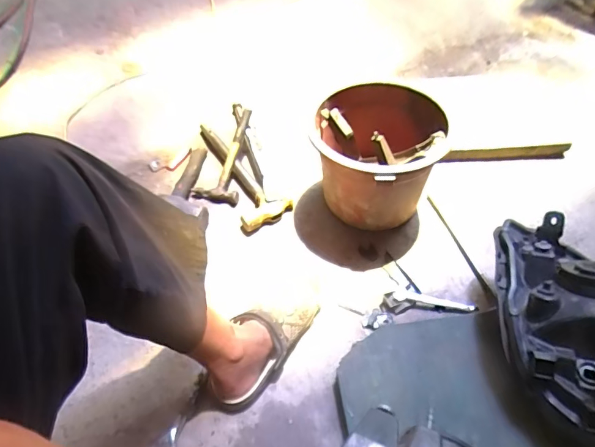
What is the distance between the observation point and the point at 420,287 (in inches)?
30.92

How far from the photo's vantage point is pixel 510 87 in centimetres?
118.6

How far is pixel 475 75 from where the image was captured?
1243mm

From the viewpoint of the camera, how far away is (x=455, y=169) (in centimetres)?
100.5

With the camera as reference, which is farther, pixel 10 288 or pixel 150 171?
pixel 150 171

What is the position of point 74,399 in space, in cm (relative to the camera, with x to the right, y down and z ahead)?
(-36.7, 29.0, 68.7)

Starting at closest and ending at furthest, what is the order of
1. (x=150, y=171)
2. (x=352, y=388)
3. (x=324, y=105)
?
(x=352, y=388), (x=324, y=105), (x=150, y=171)

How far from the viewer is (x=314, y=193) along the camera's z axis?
91.1 centimetres

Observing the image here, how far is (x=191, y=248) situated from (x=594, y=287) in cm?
56.0

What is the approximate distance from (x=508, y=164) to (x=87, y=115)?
1086 mm

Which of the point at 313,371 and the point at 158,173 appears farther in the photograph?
the point at 158,173

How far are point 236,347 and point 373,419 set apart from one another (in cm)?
23.6

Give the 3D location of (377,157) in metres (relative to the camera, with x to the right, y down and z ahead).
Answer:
(0.161, -0.133, 0.836)

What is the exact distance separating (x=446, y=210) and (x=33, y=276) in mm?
769

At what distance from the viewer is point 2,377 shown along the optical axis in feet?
1.13

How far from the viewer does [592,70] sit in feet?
4.06

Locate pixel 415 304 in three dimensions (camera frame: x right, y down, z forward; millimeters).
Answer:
(217, 147, 759)

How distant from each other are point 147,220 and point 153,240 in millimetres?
25

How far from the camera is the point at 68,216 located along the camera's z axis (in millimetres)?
365

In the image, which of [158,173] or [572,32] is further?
[572,32]

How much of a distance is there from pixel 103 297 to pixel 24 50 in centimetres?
98.3

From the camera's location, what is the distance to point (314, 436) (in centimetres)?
64.3

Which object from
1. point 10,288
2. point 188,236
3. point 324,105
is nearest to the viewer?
point 10,288
